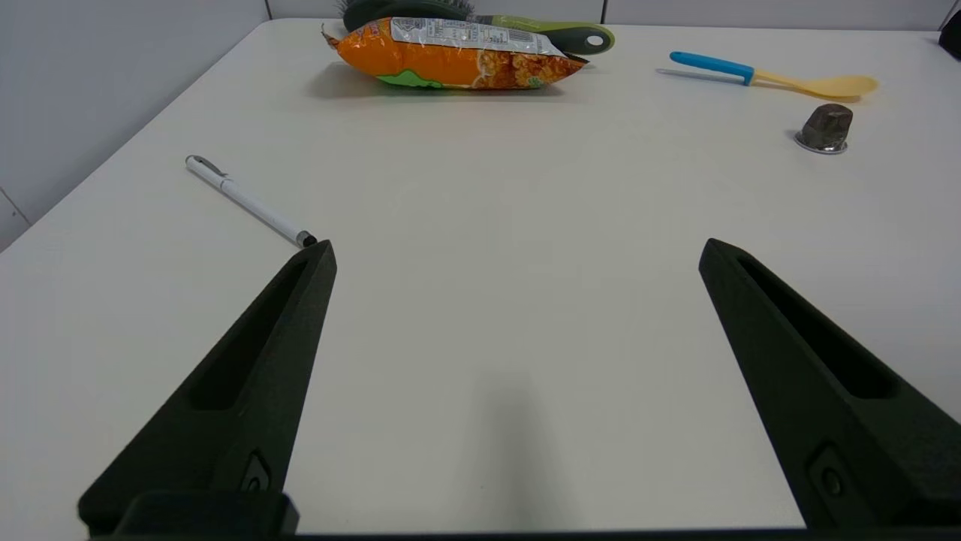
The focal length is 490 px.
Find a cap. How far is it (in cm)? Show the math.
Pixel: (823, 129)
Endpoints: (818, 152), (827, 103)
Apparent size = √((827 − 818)² + (152 − 103)²) = 50 px
Real size ≈ 3.5 cm
Distance = focal length × real size ÷ apparent size = 490 × 3.5 ÷ 50 = 34.3 cm
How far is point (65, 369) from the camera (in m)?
0.211
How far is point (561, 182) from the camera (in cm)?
32.7
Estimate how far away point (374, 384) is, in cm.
20.8
